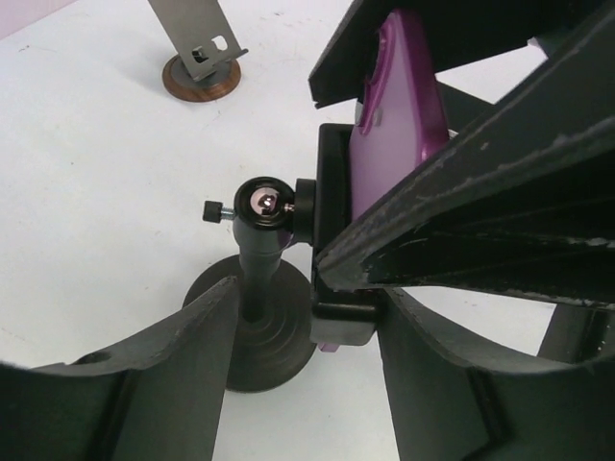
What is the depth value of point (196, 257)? That's 34.0 centimetres.
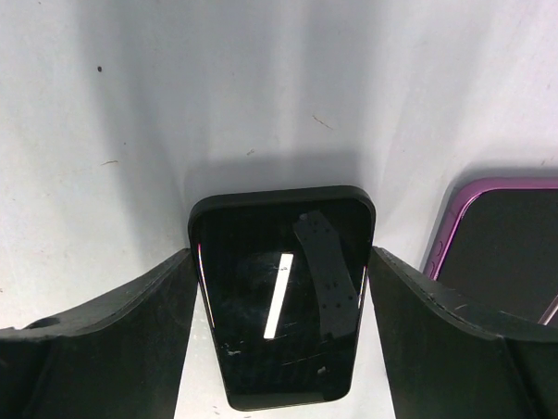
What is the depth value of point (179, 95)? That's 12.2 centimetres.
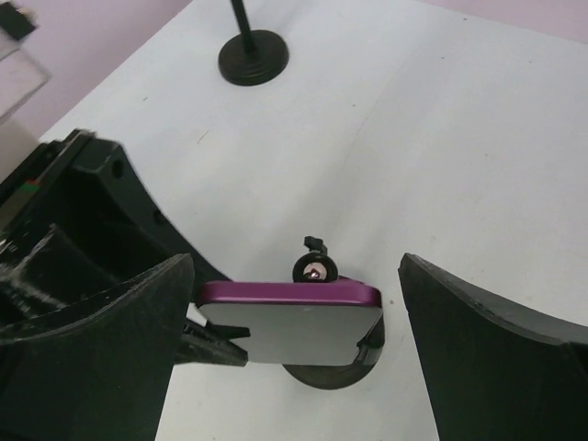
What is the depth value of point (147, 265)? That's 18.2 centimetres.
